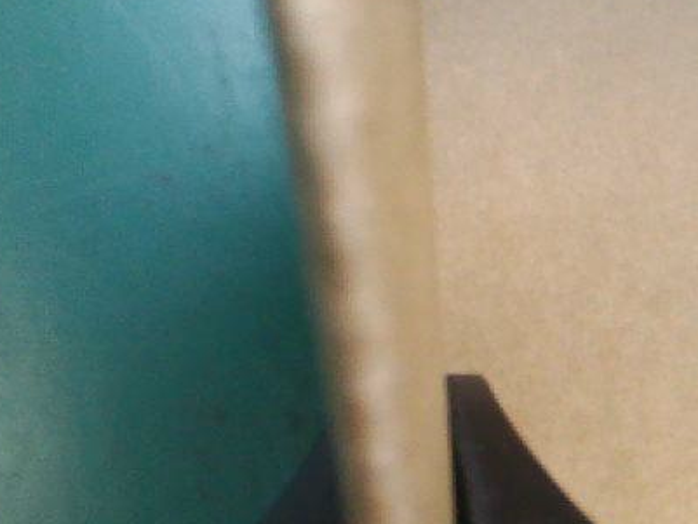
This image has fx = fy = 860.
What is the depth value of point 228,307? Answer in cm. -> 21.0 cm
distance camera point 166,218
Answer in cm. -> 20.8 cm
Could you work out the distance between point 281,185 and point 141,507? Answer in cm. -> 8.3 cm
Work out how far point 167,228 is from the camera's viewpoint. Answer in cm. -> 20.8 cm
